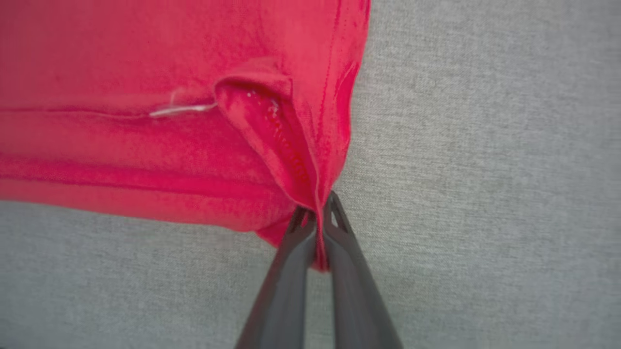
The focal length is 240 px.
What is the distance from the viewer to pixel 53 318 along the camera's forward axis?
0.13 m

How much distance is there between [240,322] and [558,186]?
0.18 meters

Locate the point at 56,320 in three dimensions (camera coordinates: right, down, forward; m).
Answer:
(-0.149, 0.087, 0.130)

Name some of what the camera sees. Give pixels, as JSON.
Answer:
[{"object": "small raised pleat", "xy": [272, 130]}]

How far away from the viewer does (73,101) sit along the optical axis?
121mm

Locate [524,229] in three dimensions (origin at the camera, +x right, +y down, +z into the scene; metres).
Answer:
(0.109, 0.029, 0.117)

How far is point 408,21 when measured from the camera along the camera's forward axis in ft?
0.40

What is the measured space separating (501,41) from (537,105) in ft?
0.13

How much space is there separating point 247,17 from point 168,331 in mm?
171

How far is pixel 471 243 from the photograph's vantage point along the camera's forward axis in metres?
0.12

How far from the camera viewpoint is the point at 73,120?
0.396 ft

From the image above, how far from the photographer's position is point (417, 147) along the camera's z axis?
11.9 cm

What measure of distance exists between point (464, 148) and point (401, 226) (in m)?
0.05

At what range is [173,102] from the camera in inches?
4.68

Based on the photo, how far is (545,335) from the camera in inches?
4.62
